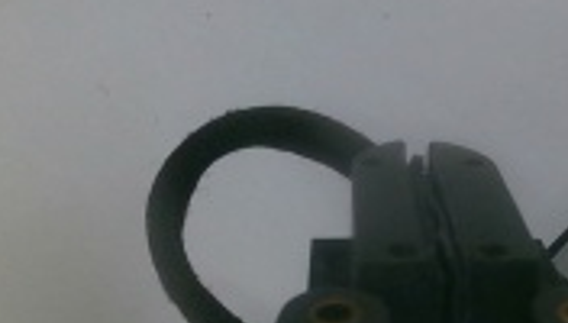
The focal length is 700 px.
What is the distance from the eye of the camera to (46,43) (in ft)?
0.883

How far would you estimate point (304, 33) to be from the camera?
246mm

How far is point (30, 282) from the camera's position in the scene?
0.687ft

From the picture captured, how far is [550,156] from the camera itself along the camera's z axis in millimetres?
197

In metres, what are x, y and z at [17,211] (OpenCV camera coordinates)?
(-0.081, 0.015, 0.225)

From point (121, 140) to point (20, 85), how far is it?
0.168 ft

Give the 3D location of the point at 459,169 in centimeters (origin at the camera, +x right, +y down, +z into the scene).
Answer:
(2.4, 0.1, 9.4)

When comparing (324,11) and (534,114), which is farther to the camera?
(324,11)

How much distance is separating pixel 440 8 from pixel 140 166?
0.375 ft

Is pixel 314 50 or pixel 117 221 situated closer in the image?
pixel 117 221

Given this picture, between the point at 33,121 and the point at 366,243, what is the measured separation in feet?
0.630

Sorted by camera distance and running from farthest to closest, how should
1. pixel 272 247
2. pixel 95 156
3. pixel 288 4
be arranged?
1. pixel 288 4
2. pixel 95 156
3. pixel 272 247

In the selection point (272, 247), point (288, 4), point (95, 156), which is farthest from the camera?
point (288, 4)

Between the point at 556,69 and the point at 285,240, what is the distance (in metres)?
0.101

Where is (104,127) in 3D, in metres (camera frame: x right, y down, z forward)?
(-0.058, -0.011, 0.239)

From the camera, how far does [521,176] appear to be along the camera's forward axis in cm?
19.6

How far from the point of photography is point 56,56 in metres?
0.264

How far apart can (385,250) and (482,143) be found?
135 millimetres

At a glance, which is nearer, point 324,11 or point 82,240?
point 82,240

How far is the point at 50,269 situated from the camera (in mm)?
211

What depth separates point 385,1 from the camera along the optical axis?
0.248 meters

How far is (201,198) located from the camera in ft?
0.703

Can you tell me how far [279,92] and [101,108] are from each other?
0.061 meters
